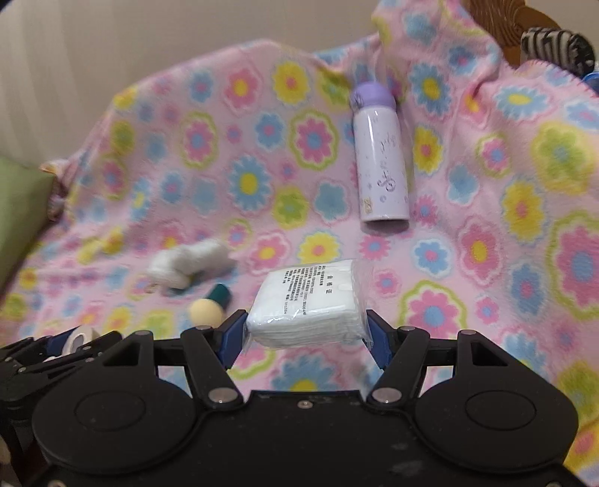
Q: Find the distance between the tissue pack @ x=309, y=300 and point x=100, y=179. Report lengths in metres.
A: 0.462 m
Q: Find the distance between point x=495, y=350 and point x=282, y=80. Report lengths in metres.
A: 0.378 m
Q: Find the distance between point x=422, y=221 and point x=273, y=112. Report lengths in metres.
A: 0.242 m
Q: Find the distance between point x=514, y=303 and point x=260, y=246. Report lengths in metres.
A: 0.311 m
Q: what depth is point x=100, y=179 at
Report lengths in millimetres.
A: 381 mm
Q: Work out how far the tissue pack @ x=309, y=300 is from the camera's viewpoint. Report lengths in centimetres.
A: 13.0 cm
